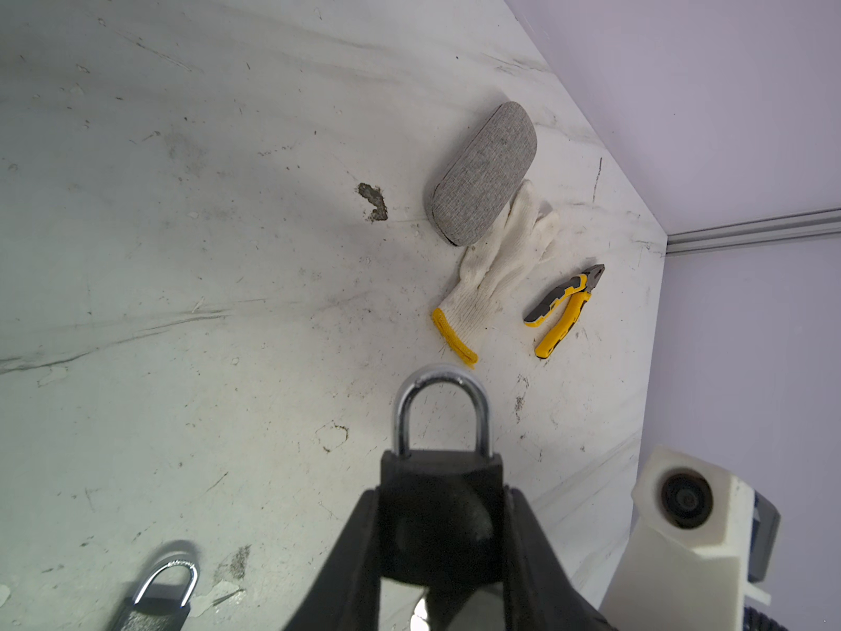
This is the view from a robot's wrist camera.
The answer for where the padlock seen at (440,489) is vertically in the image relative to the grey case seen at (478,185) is down.
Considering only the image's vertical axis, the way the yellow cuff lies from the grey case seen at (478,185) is down.
